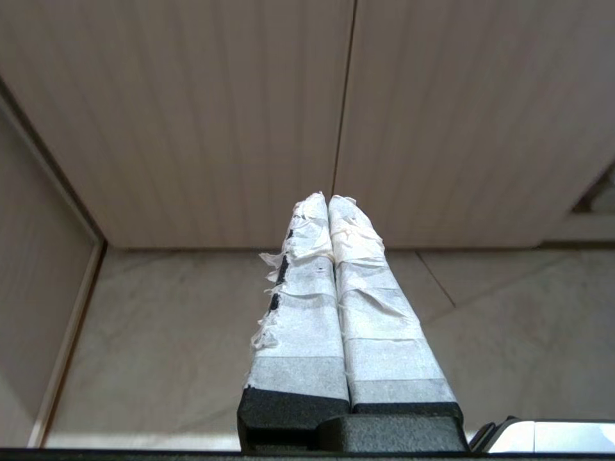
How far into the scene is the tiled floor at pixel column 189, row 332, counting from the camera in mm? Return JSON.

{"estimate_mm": 760}

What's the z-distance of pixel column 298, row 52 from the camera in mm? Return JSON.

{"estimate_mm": 473}

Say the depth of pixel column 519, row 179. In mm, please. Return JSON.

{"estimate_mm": 669}

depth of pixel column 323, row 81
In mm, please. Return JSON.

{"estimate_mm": 507}

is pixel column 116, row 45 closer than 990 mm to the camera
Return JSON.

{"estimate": true}

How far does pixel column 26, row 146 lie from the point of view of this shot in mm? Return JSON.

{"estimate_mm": 612}

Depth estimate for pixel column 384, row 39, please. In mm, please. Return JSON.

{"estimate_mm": 465}

